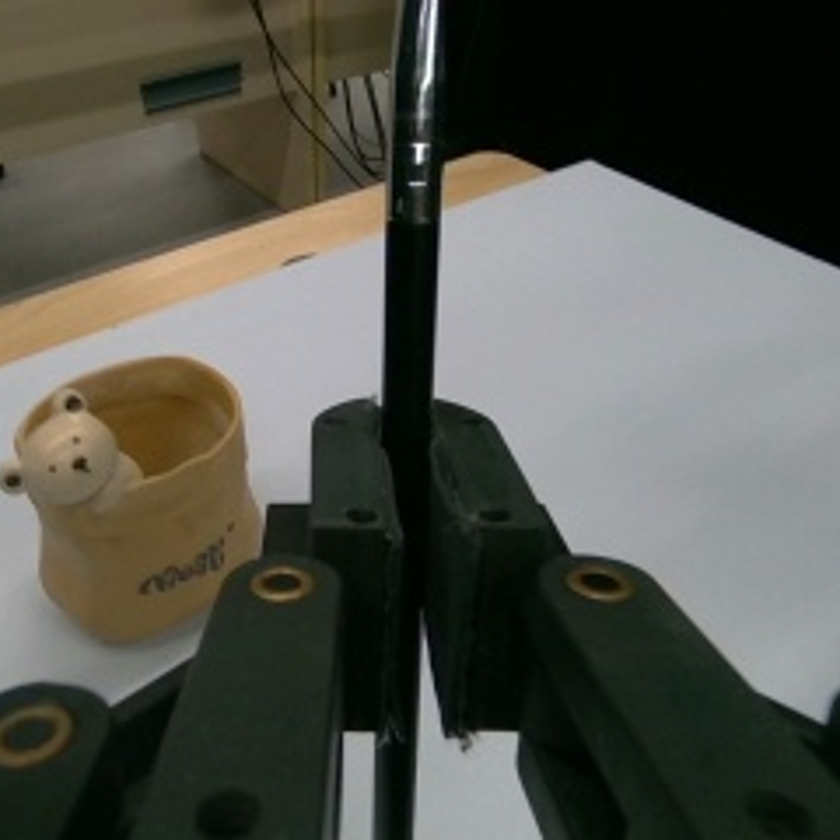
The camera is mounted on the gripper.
To centre the cup in the shot, which way should the camera pan, left or right?
a. left
b. right
a
Would the cup get closer to the centre if the camera's view shifted left?
a. no
b. yes
b
